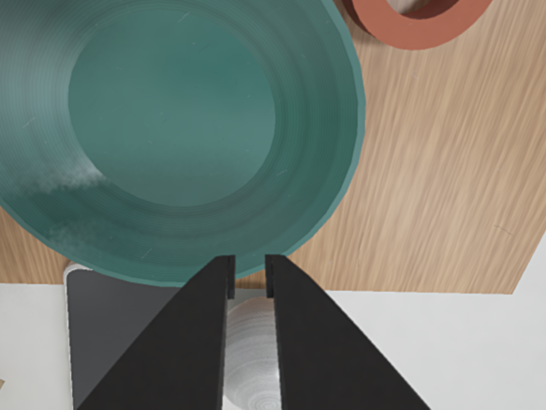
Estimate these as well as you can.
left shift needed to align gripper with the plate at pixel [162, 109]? Yes
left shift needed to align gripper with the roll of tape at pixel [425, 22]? No
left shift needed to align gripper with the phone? Yes
